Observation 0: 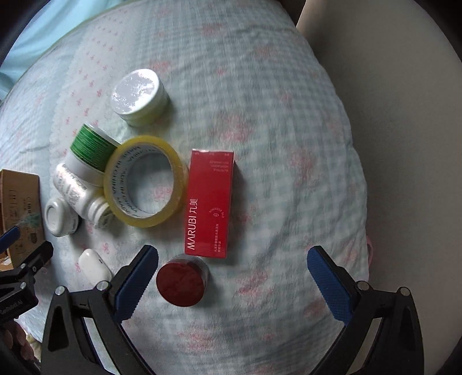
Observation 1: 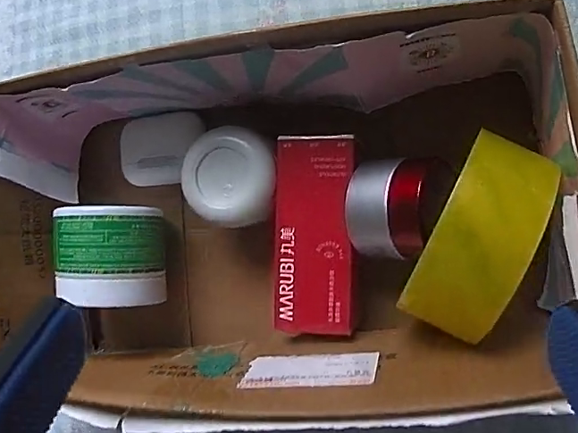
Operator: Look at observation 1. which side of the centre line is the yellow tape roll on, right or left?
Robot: Right.
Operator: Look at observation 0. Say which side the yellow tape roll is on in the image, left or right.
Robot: Left.
